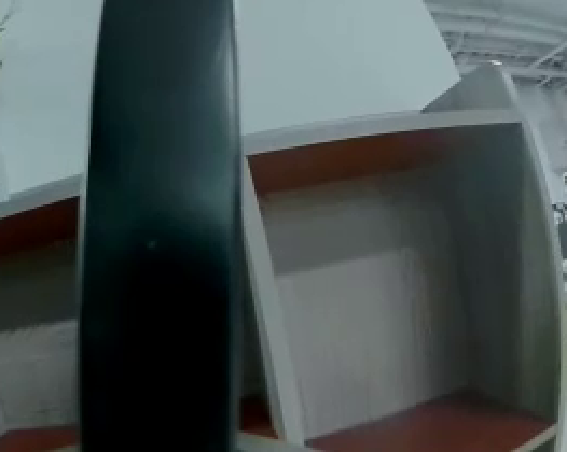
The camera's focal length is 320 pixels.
Input: Tell me the distance between the camera and the spot at (80, 9). [inches]
Output: 13.2 inches or so.
Input: I need the actual distance from the spot at (72, 196) to the spot at (425, 93), not the on-screen one. [inches]
Output: About 16.9 inches apart.
Input: Please tell me whether the spot at (197, 31) or the spot at (259, 188) is farther from the camera.
Output: The spot at (259, 188) is farther.
Input: What's the camera depth reading for the spot at (455, 351)? [inches]
Output: About 15.1 inches.
Input: If I'm looking through this camera, how far away is the spot at (425, 93)? [inches]
Output: Roughly 16.6 inches.
Input: Is the spot at (72, 196) set back farther from the camera than the spot at (63, 224)? Return a boolean.
Output: false
Input: What is the Euclidean distance between the spot at (80, 9) and the spot at (197, 31)? [inches]
Output: 16.9 inches or so.
